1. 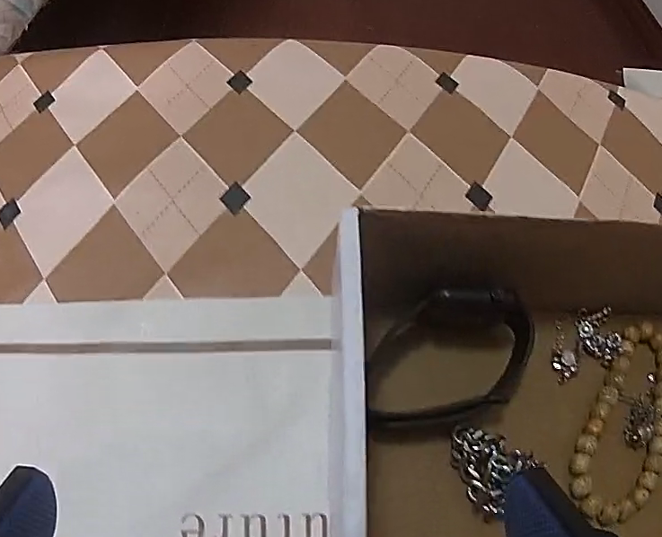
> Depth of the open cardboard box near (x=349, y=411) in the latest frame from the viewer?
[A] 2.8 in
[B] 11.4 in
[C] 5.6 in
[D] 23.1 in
C
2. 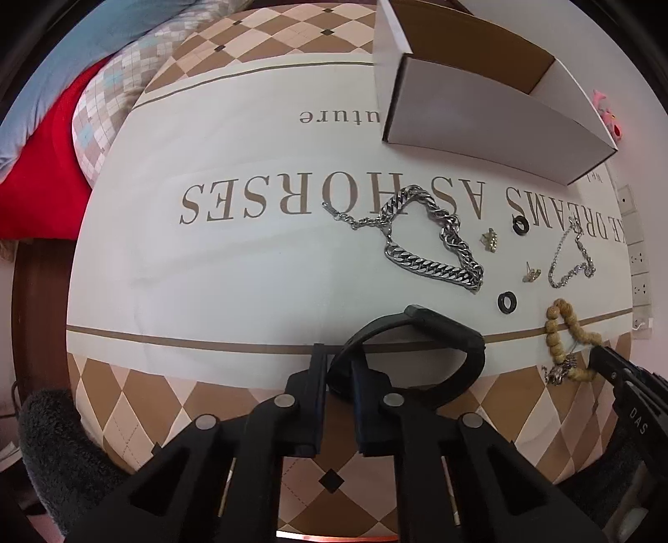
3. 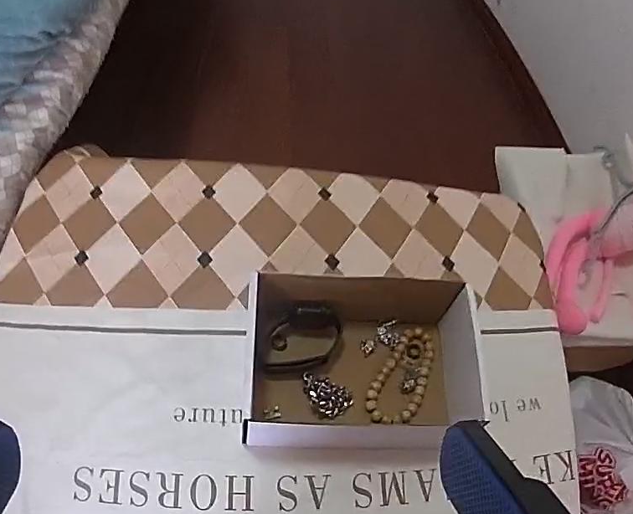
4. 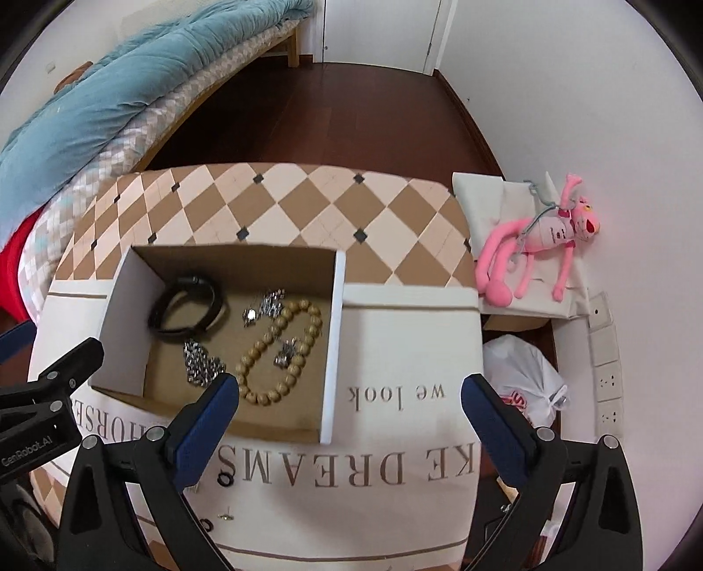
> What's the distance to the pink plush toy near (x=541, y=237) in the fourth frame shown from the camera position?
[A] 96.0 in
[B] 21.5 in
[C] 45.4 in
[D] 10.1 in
B
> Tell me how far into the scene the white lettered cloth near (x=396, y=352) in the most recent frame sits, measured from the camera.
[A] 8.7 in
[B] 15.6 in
A
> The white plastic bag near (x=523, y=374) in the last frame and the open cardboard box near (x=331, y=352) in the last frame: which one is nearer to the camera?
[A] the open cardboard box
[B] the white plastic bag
A
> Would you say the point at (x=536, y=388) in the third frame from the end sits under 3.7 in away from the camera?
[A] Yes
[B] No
B
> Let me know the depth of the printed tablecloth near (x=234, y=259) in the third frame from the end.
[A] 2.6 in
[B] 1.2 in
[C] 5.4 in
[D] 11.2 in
C
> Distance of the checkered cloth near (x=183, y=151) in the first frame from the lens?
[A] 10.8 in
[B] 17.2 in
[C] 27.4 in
A
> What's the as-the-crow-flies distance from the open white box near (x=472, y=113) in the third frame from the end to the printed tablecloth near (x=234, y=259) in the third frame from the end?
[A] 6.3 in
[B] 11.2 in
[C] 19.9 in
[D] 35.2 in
A
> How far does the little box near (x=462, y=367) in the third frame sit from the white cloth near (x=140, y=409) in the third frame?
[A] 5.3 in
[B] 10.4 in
B
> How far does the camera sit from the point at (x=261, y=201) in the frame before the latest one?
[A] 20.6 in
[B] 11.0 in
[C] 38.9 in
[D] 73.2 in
A
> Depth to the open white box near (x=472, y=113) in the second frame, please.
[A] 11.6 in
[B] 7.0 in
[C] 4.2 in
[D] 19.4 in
C
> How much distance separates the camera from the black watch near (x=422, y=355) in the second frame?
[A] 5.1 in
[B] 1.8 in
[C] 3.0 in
A
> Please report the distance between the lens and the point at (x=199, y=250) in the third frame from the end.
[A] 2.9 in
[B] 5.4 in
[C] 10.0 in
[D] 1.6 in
B
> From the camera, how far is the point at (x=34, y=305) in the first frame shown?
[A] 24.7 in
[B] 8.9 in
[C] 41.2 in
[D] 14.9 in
B
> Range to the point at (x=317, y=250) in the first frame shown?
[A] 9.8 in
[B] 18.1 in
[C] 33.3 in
A
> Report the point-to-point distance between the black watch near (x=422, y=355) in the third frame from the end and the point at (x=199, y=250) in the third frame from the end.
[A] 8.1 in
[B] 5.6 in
B
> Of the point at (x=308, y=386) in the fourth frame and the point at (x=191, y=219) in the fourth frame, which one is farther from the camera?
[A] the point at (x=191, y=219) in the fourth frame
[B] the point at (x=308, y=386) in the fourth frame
A
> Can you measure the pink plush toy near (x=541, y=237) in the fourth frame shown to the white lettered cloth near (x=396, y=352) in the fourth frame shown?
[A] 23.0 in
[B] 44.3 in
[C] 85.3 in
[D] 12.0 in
A
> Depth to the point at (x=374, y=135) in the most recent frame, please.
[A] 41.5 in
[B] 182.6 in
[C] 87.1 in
A
